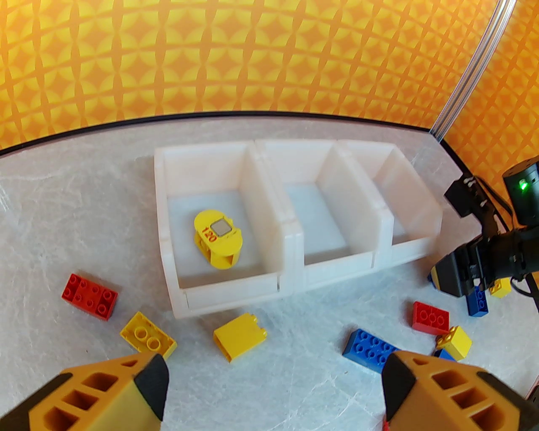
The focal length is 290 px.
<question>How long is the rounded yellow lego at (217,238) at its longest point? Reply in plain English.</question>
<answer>close to 6.8 centimetres</answer>
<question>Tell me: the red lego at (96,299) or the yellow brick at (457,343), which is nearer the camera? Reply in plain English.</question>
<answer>The red lego is closer to the camera.</answer>
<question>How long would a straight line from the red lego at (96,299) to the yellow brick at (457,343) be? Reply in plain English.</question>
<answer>Straight line: 43.0 centimetres.</answer>
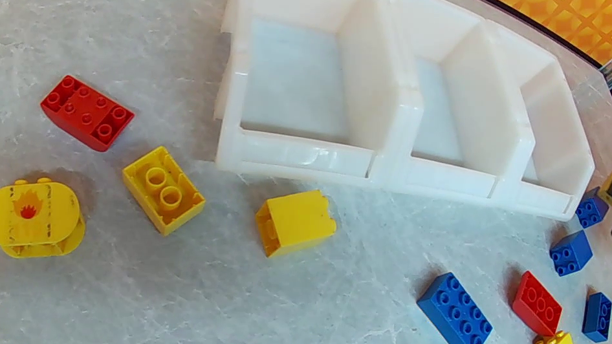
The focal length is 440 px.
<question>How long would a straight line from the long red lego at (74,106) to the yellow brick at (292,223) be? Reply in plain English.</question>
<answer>Straight line: 16.6 centimetres.</answer>
